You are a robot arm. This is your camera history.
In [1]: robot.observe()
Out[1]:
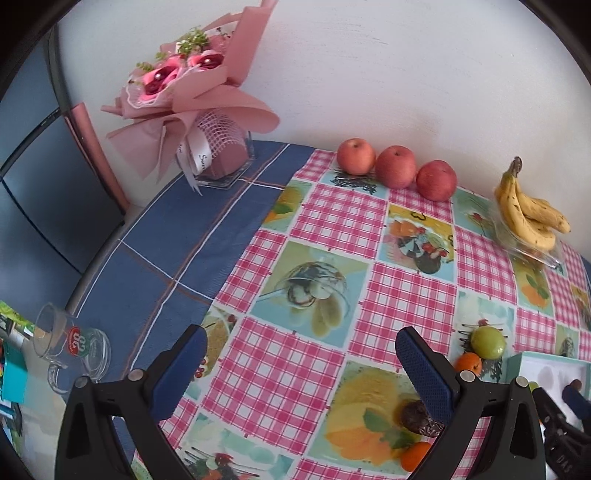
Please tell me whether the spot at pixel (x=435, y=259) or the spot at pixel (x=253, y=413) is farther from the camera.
the spot at pixel (x=435, y=259)
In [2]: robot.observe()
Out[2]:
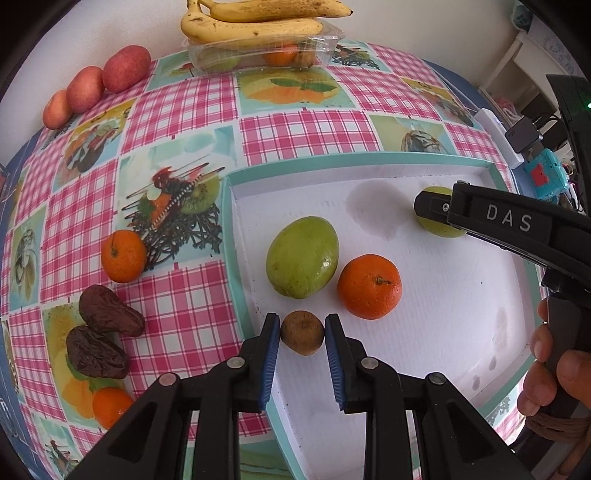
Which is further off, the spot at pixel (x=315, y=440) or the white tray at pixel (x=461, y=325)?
the white tray at pixel (x=461, y=325)
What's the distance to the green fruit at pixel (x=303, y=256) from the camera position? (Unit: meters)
0.115 meters
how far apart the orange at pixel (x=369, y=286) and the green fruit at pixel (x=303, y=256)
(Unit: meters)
0.039 meters
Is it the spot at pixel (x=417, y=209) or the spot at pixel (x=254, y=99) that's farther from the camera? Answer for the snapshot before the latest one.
the spot at pixel (x=417, y=209)
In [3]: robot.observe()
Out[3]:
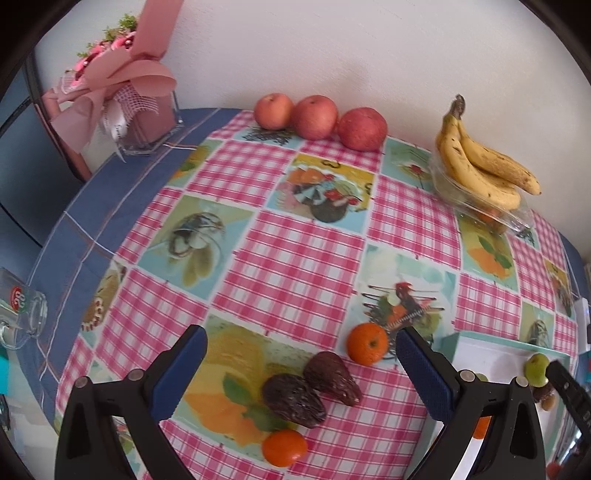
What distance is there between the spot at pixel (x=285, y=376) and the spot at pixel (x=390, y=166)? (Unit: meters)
0.317 meters
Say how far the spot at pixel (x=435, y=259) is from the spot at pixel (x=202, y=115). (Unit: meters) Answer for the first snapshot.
0.382 meters
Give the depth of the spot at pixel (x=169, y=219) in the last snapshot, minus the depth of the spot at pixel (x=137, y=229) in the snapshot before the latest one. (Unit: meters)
0.113 meters
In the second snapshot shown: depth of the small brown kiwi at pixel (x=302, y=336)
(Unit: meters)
0.112 meters
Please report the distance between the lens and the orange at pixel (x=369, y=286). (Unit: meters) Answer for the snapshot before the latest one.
0.117 meters
